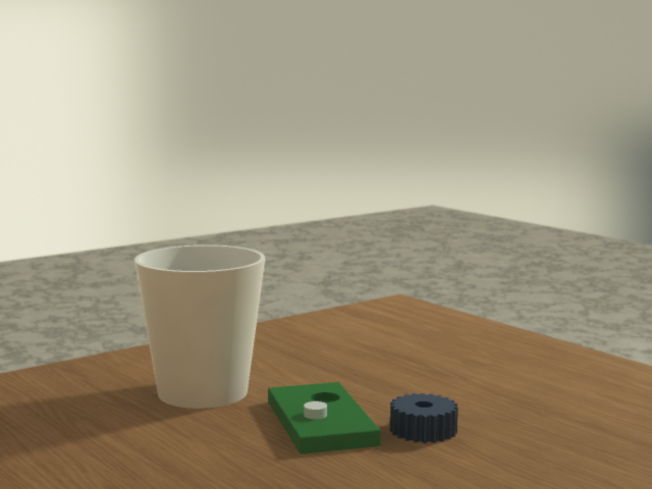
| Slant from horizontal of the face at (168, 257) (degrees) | 82° |
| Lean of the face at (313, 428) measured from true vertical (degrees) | 90° |
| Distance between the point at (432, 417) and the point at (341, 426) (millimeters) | 58 mm |
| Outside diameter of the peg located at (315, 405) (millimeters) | 15 mm |
